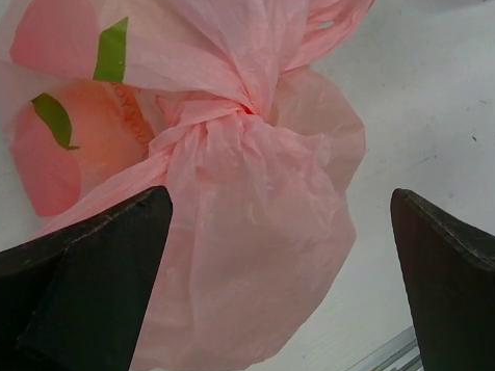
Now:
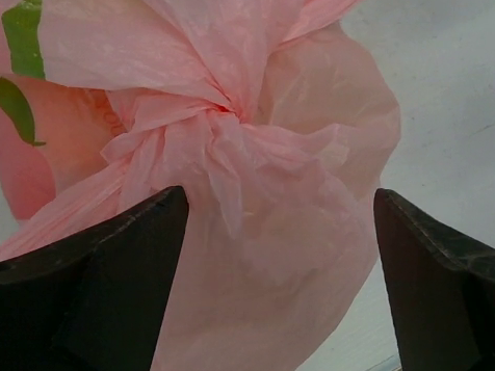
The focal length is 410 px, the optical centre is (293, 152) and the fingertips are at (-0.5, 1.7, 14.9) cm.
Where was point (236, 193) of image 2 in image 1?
[262, 170]
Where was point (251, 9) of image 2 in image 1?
[271, 42]
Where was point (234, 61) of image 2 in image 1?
[260, 77]
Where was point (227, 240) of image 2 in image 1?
[255, 207]
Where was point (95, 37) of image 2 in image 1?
[167, 53]
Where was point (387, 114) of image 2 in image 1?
[355, 133]
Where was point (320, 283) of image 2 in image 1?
[314, 253]
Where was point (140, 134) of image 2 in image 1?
[185, 127]
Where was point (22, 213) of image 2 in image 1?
[45, 211]
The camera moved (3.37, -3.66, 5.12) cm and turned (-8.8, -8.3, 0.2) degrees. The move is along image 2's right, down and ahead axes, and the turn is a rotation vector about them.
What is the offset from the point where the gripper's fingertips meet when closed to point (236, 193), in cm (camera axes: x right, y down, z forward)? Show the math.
Same point in image 1: (262, 170)
Lens distortion: small
With the camera's turn undone = (262, 170) rotated by (8.8, 8.3, -0.2) degrees = (322, 107)
Shift in x = 322 - 236 = 86 px
Pixels from centre = 322 - 293 = 29 px
Depth = (focal length * move right - pixels from centre * move ahead) / shift = (410 * 3.37 - 29 * 5.12) / 86 = (1381.7 - 148.48) / 86 = 1233.22 / 86 = 14.3 cm
Right of the camera = (x - centre x) * depth / focal length = (236 - 293) * 14.3 / 410 = -2.0 cm
Down from the camera = (y - centre y) * depth / focal length = (193 - 152) * 14.3 / 410 = 1.4 cm
Offset = (right, down, depth) - fingertips = (-2.0, 1.4, 14.3) - (-0.5, 1.7, 14.9) = (-1.5, -0.3, -0.6) cm
Between the fingers? yes
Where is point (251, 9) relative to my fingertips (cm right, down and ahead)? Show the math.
Same point in image 1: (271, 42)
Lens distortion: small
With the camera's turn undone = (271, 42) rotated by (8.8, 8.3, -0.2) degrees = (331, -30)
Shift in x = 331 - 251 = 80 px
Pixels from centre = 331 - 293 = 38 px
Depth = (focal length * move right - pixels from centre * move ahead) / shift = (410 * 3.37 - 38 * 5.12) / 80 = (1381.7 - 194.56) / 80 = 1187.14 / 80 = 14.8 cm
Right of the camera = (x - centre x) * depth / focal length = (251 - 293) * 14.8 / 410 = -1.5 cm
Down from the camera = (y - centre y) * depth / focal length = (9 - 152) * 14.8 / 410 = -5.2 cm
Offset = (right, down, depth) - fingertips = (-1.5, -5.2, 14.8) - (-0.5, 1.7, 14.9) = (-1.0, -6.9, -0.1) cm
Between the fingers? no
